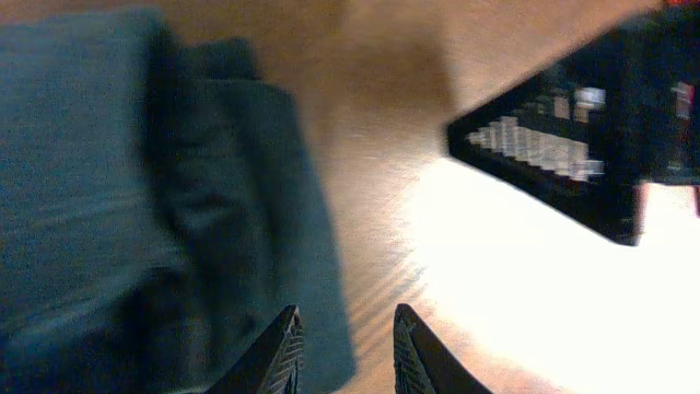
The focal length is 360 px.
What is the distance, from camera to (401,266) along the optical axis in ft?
0.81

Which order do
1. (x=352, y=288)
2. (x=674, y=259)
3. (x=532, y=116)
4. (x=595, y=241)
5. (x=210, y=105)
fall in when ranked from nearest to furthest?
1. (x=532, y=116)
2. (x=210, y=105)
3. (x=352, y=288)
4. (x=595, y=241)
5. (x=674, y=259)

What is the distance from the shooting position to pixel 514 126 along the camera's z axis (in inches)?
5.16

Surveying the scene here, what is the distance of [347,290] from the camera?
0.24 m

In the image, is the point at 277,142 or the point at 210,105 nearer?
the point at 210,105

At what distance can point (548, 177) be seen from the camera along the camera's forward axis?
0.409ft

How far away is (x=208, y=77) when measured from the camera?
0.646 feet

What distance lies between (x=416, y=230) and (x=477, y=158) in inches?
4.33

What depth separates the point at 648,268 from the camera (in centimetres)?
31.9

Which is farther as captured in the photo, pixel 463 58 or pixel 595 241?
pixel 595 241

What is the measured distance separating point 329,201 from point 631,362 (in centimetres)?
31.8

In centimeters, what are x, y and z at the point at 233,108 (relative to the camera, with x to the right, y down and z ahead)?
(-6.6, -5.0, 19.8)

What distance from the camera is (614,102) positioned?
103mm

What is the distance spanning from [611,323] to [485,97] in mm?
231

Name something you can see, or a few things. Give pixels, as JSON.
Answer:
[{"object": "garment", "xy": [130, 219]}]

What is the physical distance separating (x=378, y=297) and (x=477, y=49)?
190mm

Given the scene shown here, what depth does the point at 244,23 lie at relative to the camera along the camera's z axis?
0.688ft

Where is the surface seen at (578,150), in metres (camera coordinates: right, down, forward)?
(0.074, -0.016, 0.115)
